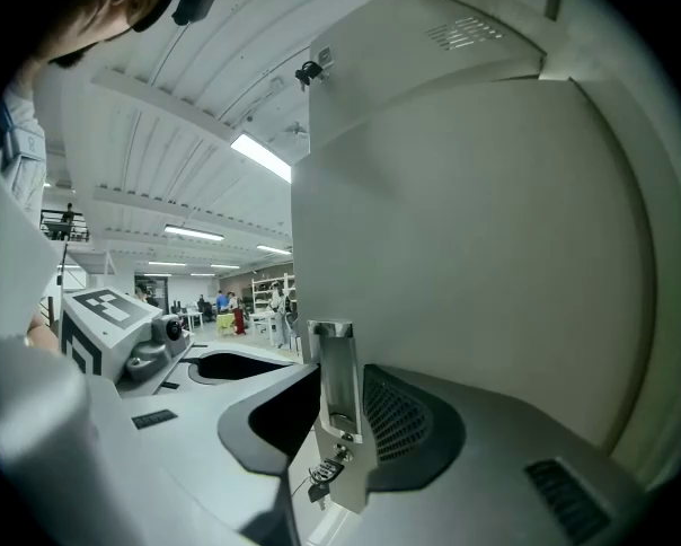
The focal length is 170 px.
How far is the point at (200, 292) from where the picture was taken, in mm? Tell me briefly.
The camera is 4366mm from the point at (200, 292).
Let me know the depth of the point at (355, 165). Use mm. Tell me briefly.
116mm.
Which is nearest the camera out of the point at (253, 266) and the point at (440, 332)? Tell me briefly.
The point at (440, 332) is closer.
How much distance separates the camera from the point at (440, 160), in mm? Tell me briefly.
The point at (440, 160) sits about 89mm away.
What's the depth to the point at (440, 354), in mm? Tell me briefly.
Depth: 84mm.
